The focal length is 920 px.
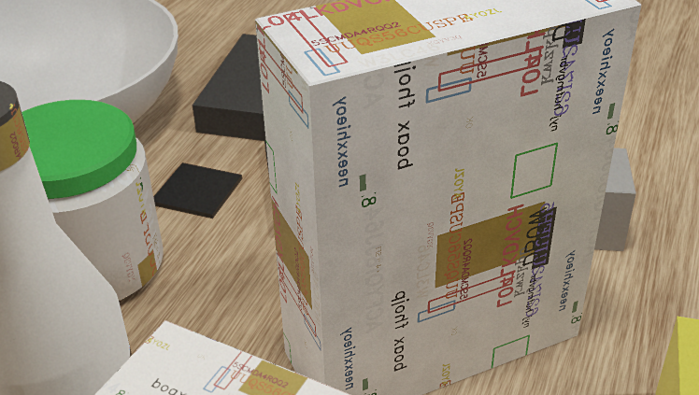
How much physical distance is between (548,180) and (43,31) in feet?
1.56

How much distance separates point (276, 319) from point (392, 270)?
0.13m

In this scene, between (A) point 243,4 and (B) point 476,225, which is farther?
(A) point 243,4

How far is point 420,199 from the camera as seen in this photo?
0.40 m

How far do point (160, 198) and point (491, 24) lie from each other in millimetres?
309

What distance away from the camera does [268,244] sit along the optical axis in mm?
579

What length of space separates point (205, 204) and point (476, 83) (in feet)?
0.92

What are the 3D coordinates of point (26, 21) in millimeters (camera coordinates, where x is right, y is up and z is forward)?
(-257, 140, 734)

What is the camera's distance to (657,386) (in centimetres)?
47.6

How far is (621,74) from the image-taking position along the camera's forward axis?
0.41 meters

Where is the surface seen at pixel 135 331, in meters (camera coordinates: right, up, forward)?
(-0.121, -0.076, 0.522)

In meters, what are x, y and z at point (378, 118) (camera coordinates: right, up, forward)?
(0.012, 0.031, 0.362)

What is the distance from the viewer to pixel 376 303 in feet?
1.39

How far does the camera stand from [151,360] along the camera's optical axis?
10.91 inches

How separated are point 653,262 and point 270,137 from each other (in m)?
0.27

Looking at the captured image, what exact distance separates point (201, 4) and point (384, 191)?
516 mm

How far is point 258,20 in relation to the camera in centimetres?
38.0

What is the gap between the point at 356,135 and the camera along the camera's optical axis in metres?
0.36

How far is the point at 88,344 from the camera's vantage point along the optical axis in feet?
1.05
